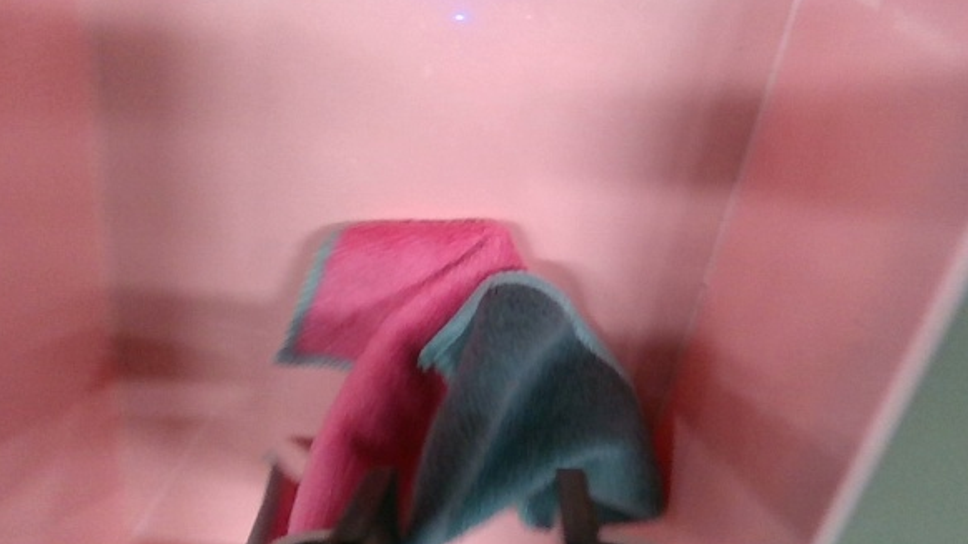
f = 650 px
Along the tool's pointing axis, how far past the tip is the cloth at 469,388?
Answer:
2.1 cm
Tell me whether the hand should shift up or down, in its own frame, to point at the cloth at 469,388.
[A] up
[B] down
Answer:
[A] up
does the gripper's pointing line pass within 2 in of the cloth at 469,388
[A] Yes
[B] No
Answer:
[A] Yes
